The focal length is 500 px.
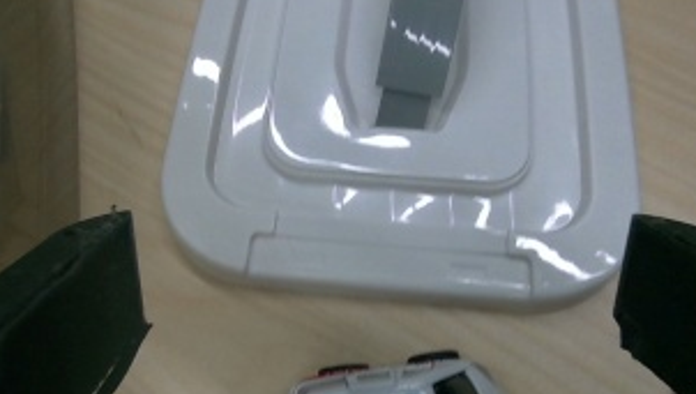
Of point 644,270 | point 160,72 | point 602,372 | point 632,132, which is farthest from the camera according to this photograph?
point 160,72

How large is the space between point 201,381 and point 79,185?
90 mm

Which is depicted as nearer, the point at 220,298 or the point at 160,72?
the point at 220,298

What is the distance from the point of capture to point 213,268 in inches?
6.62

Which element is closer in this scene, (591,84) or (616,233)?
(616,233)

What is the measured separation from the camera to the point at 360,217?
0.175m

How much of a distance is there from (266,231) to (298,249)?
0.042 ft

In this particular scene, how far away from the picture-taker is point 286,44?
20.5 centimetres

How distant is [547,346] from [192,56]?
0.171 m

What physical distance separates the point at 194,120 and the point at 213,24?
0.048m

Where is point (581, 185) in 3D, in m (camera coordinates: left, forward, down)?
(-0.082, 0.177, -0.004)

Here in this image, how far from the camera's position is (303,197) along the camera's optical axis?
0.588ft

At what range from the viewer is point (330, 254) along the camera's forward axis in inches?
6.61

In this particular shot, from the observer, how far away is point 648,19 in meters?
0.217

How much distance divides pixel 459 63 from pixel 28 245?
176 mm

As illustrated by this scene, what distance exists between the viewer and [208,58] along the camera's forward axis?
0.203 metres

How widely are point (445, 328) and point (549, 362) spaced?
0.112 feet

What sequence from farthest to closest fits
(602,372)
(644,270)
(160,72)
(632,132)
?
(160,72) > (632,132) > (602,372) > (644,270)

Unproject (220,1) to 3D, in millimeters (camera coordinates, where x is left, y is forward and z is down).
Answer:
(56, 215, -85)

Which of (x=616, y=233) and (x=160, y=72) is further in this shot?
(x=160, y=72)

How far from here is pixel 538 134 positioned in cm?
18.6

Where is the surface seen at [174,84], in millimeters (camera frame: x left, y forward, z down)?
(73, 207, -47)

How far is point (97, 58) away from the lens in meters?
0.213
